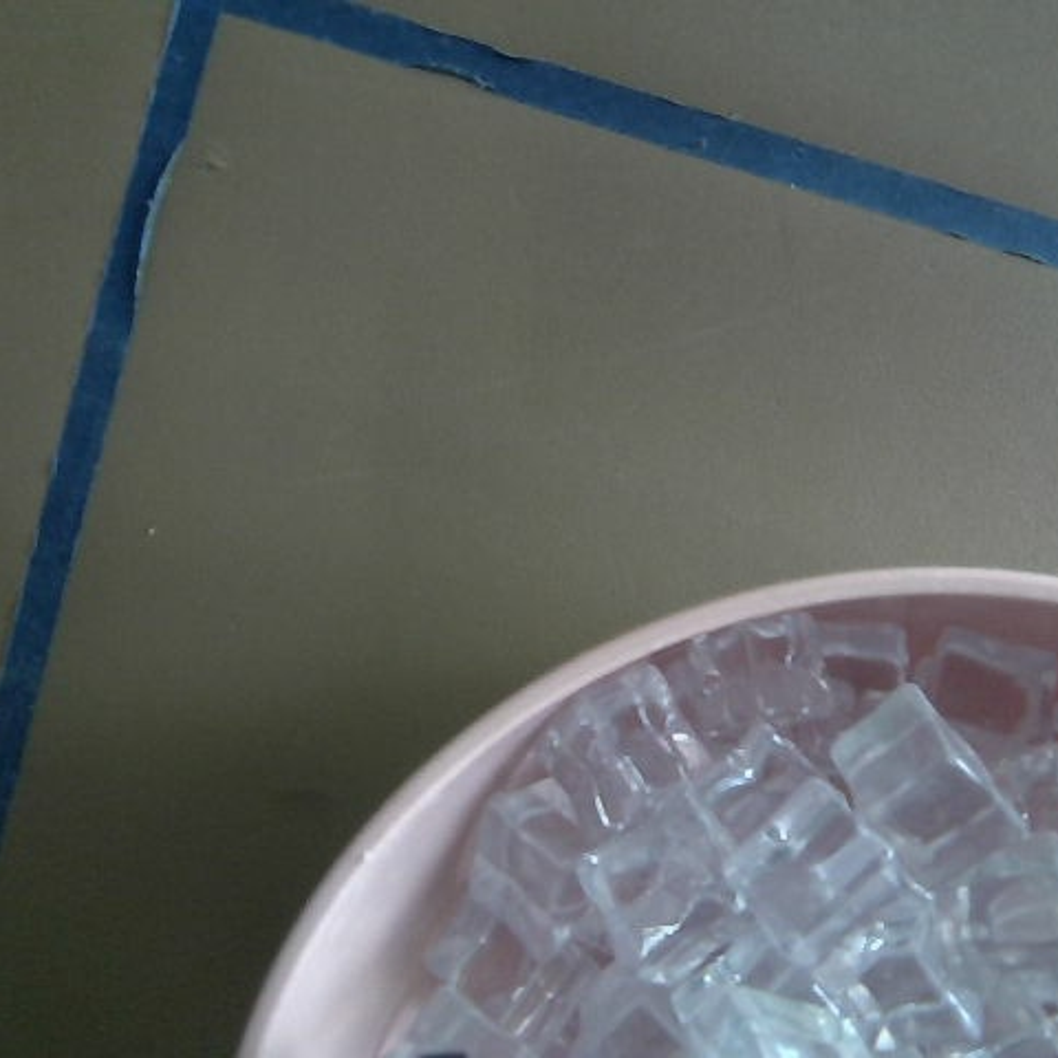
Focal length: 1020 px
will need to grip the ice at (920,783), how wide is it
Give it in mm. Approximately 29 mm.
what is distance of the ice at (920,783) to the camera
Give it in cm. Depth: 17 cm.
